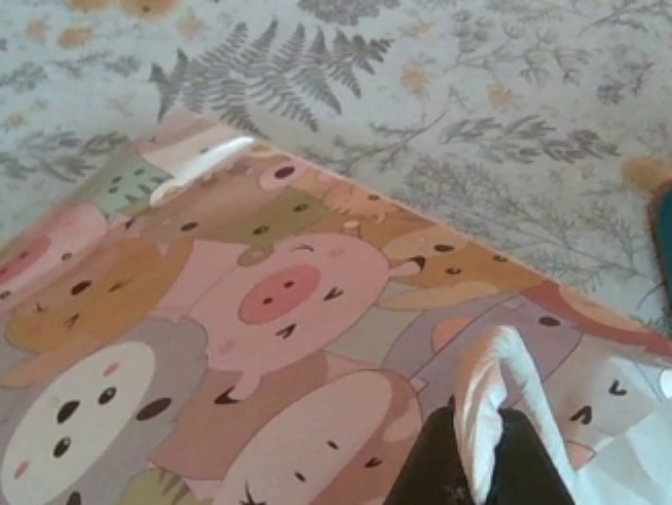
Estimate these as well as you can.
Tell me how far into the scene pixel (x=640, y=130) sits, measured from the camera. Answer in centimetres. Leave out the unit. 48.3
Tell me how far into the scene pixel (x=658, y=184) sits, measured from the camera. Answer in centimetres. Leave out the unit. 46.3
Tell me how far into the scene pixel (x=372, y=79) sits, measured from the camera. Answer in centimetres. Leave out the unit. 51.4
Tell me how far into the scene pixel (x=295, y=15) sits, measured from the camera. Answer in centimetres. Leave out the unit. 54.5
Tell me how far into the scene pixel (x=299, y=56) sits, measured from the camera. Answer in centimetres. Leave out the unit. 52.7
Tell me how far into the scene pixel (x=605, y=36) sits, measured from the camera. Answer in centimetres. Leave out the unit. 52.2
